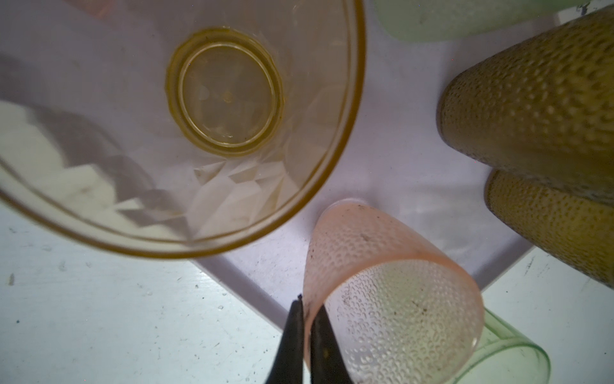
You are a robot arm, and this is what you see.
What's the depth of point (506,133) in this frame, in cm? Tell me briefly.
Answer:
10cm from the camera.
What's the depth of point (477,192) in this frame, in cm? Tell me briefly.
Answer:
18cm from the camera.
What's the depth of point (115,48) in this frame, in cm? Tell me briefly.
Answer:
11cm from the camera.
